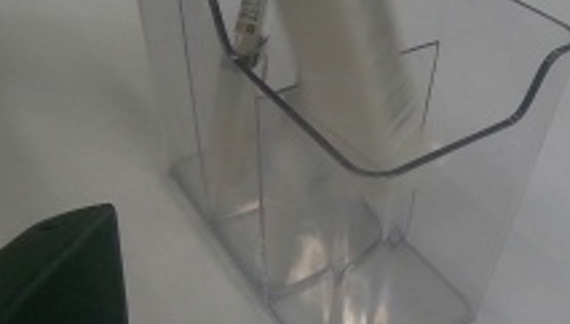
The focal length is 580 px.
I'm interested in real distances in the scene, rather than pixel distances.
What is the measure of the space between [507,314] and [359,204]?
0.10 m

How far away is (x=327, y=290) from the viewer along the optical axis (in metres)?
0.14

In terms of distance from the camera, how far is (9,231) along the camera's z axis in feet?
0.71

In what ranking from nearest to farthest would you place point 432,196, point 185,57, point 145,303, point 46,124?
point 432,196, point 185,57, point 145,303, point 46,124

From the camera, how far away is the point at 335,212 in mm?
120

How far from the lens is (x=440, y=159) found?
11.4 centimetres

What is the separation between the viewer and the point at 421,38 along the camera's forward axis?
16.9 centimetres

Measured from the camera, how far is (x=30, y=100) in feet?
0.92

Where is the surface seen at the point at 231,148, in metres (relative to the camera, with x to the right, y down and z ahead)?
(-0.014, -0.004, 0.162)

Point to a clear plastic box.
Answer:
(359, 191)

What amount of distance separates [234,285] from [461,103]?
0.314ft

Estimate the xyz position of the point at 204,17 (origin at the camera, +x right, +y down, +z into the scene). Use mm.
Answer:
(-19, -35, 147)

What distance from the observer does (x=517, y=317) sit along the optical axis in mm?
188

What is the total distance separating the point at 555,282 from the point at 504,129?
0.10 meters

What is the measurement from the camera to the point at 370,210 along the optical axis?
0.12 metres

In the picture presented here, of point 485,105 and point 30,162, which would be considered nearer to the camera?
point 485,105

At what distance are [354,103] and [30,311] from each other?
11.1cm

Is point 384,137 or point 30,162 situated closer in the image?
point 384,137
